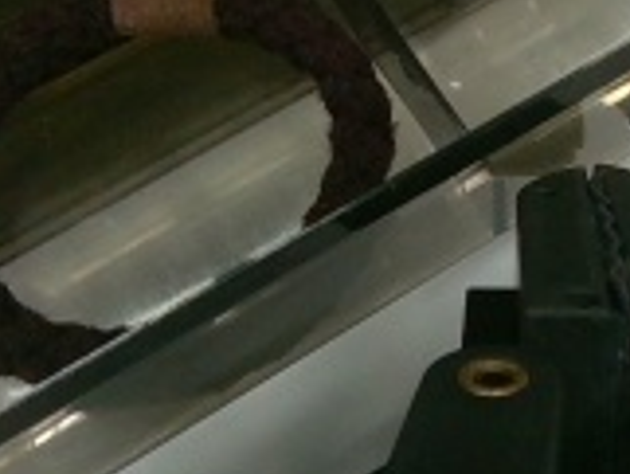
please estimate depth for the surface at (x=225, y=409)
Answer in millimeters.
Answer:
148 millimeters
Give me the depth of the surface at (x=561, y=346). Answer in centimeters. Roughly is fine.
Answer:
7 centimeters
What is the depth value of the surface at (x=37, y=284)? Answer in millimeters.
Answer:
163 millimeters
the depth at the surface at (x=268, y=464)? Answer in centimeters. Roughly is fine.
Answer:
14 centimeters
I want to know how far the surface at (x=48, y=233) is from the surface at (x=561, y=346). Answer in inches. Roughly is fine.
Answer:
5 inches
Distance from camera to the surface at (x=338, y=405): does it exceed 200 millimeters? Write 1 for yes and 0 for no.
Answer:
0
